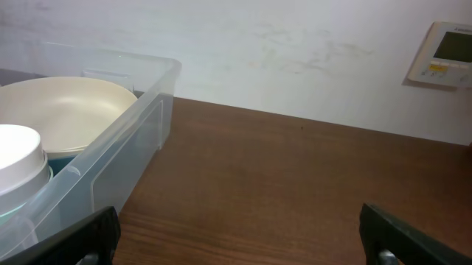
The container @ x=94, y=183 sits 6.1 in from the gripper's fingertips.
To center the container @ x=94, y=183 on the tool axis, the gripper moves 4.6 in left and 2.0 in down.
